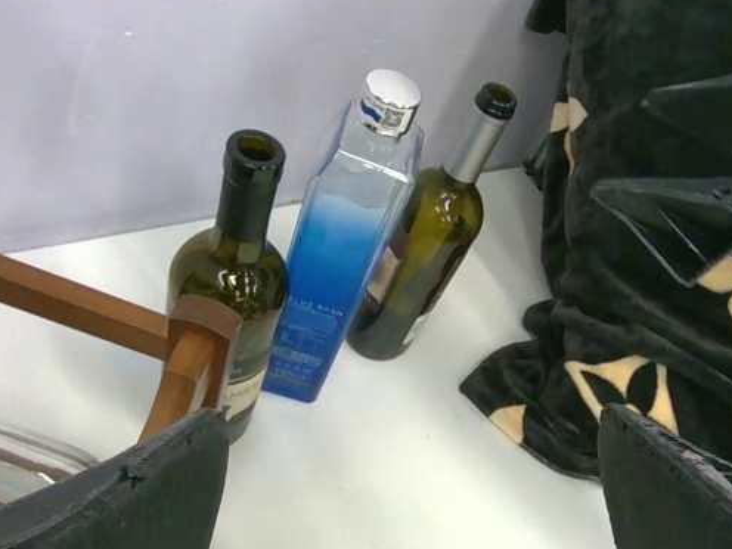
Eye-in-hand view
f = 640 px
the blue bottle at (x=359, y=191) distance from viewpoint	15.2 inches
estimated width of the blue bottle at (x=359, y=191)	2.2 inches
